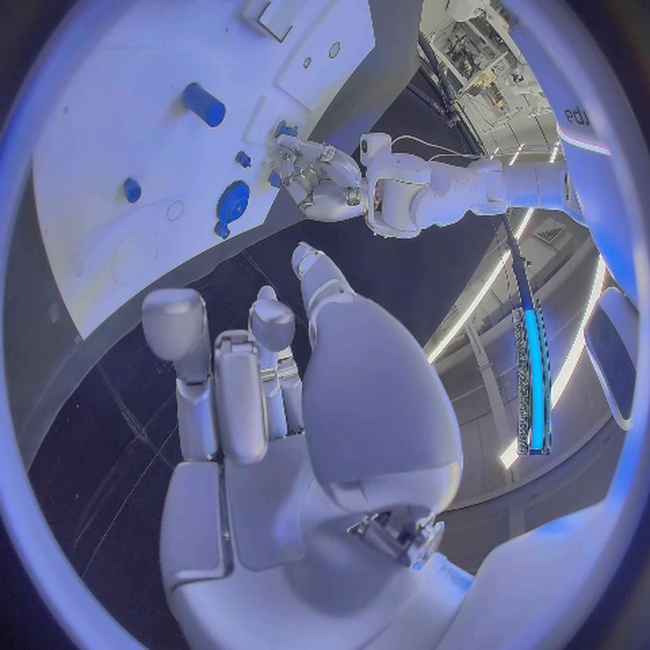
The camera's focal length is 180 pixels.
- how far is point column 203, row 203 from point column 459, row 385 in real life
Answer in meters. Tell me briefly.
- The straight-line distance between point column 459, row 385 and point column 203, row 203 is 3.067 meters.
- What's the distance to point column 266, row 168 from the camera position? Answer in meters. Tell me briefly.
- From the viewpoint of this photo, point column 266, row 168 is 0.263 meters away.
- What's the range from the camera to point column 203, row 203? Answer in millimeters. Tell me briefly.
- Looking through the camera, point column 203, row 203 is about 196 millimeters away.
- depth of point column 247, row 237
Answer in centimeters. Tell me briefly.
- Seen from the camera, point column 247, row 237 lies at a depth of 39.8 centimeters.
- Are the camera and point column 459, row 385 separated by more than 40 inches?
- Yes
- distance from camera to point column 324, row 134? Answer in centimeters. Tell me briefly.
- From where the picture was taken, point column 324, row 134 is about 32.0 centimeters away.
